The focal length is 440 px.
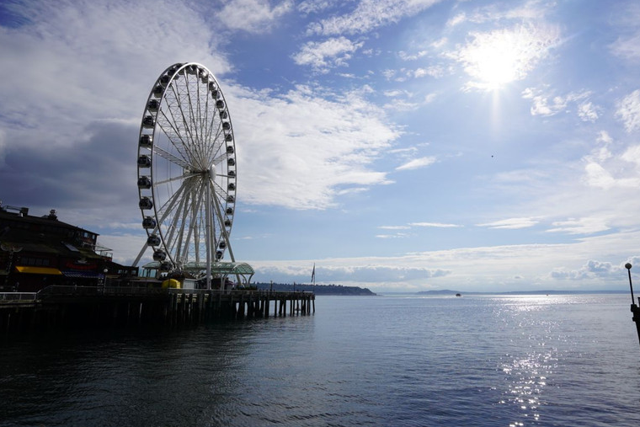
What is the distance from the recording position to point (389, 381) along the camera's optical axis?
2575 centimetres

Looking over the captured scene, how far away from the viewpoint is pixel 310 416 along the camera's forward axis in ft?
61.8

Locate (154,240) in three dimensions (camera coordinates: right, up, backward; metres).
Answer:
(-20.14, -3.23, -55.55)

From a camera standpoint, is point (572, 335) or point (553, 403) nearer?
point (553, 403)

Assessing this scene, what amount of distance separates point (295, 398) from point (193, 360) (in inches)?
493

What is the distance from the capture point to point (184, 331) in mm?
50880

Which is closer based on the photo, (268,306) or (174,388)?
(174,388)

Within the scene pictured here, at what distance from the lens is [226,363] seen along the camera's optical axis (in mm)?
30964

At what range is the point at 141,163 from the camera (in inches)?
2121

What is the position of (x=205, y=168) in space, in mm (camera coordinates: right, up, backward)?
(-15568, 6232, -61341)

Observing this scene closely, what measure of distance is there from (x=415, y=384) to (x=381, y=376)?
3.07 metres

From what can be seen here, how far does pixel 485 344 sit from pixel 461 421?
28464 millimetres

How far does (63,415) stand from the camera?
18.8 metres

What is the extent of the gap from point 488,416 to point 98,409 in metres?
16.6

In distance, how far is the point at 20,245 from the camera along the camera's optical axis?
5612 centimetres

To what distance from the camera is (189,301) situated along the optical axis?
5960cm

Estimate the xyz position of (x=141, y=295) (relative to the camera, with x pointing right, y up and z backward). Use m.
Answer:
(-21.15, -9.65, -54.36)

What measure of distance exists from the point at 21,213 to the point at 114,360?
159 ft

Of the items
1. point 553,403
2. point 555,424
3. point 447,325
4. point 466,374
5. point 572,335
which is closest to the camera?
point 555,424

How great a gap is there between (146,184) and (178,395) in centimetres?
3714

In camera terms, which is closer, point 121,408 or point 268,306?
point 121,408

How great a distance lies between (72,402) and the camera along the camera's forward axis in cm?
2056

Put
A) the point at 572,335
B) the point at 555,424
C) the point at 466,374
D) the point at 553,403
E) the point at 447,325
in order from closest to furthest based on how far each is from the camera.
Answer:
the point at 555,424, the point at 553,403, the point at 466,374, the point at 572,335, the point at 447,325
